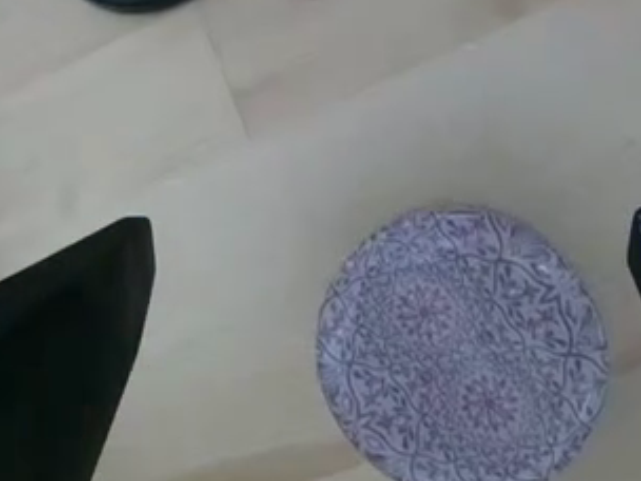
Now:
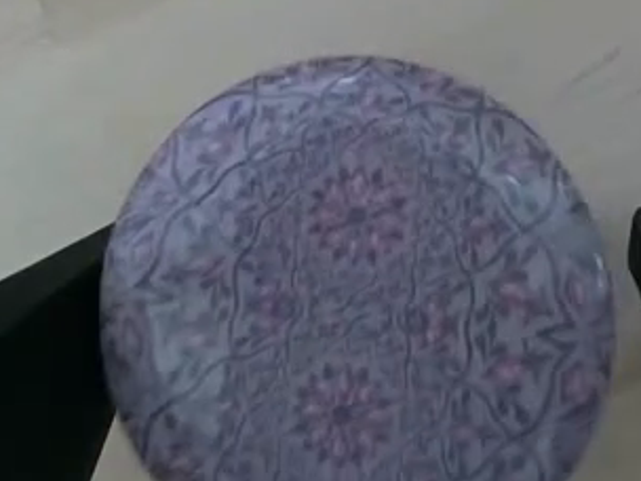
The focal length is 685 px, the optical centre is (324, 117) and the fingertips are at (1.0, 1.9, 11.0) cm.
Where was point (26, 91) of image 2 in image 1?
[233, 173]
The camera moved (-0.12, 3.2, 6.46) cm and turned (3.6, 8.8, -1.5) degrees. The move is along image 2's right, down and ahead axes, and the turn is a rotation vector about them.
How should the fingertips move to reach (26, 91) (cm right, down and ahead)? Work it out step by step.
Match in image 1: (233, 173)
Lens distortion: small
With the camera's turn undone = (233, 173) rotated by (-3.6, -8.8, 1.5) degrees = (120, 215)
Parallax in y = 215 - 91 = 124 px
Pixels from centre = 215 - 117 = 98 px
Depth = (focal length · move down - pixels from centre · move ahead) / parallax = (685 · 3.2 - 98 · 6.46) / 124 = (2192 - 633.08) / 124 = 1558.92 / 124 = 12.6 cm
Right of the camera = (x - centre x) · depth / focal length = (26 - 324) · 12.6 / 685 = -5.5 cm
Down from the camera = (y - centre y) · depth / focal length = (91 - 117) · 12.6 / 685 = -0.5 cm
Offset = (right, down, depth) - fingertips = (-5.5, -0.5, 12.6) - (1.0, 1.9, 11.0) = (-6.5, -2.4, 1.6) cm
Between the fingers? no
